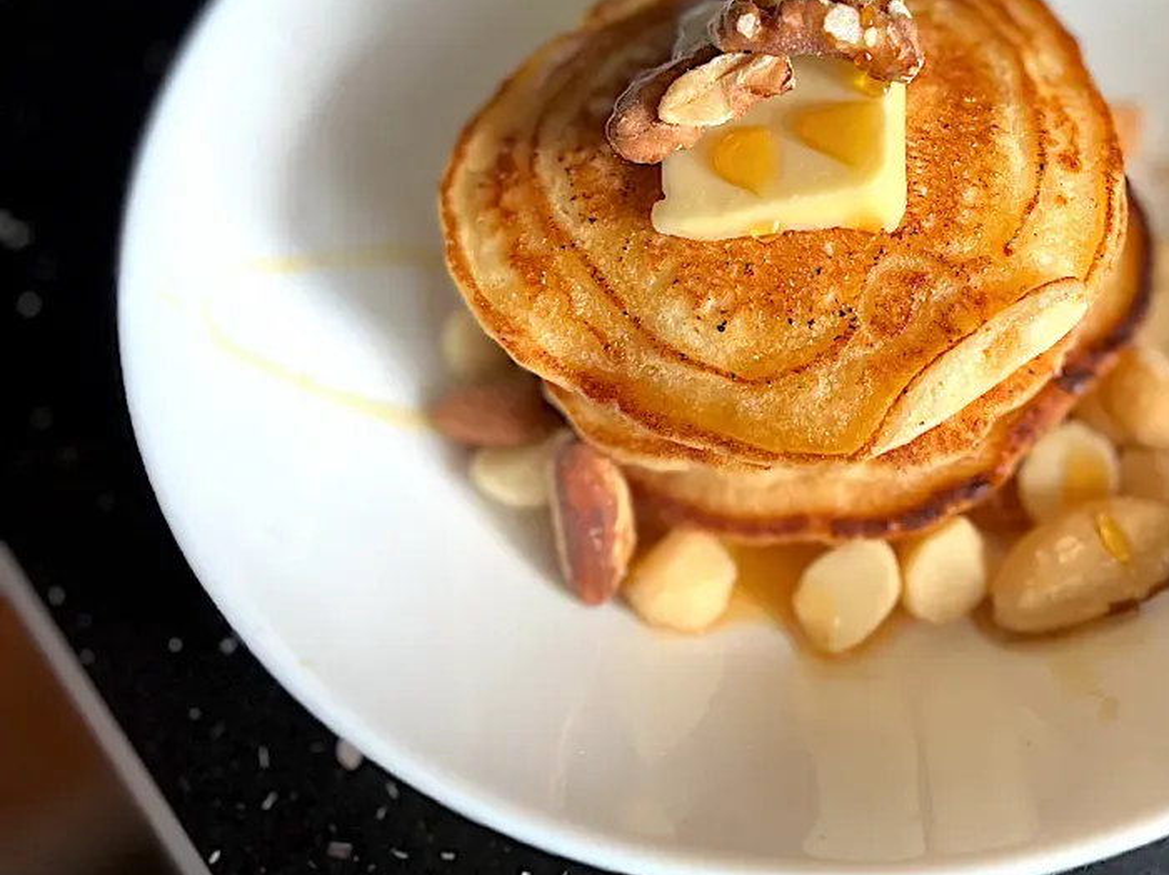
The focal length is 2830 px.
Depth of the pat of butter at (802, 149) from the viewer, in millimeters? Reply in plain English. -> The estimated depth of the pat of butter at (802, 149) from the camera is 402 mm.
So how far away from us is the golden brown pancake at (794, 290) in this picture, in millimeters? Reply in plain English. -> From the lens, the golden brown pancake at (794, 290) is about 403 mm away.
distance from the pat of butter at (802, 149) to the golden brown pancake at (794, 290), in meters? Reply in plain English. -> The golden brown pancake at (794, 290) lies at a distance from the pat of butter at (802, 149) of about 0.020 m.
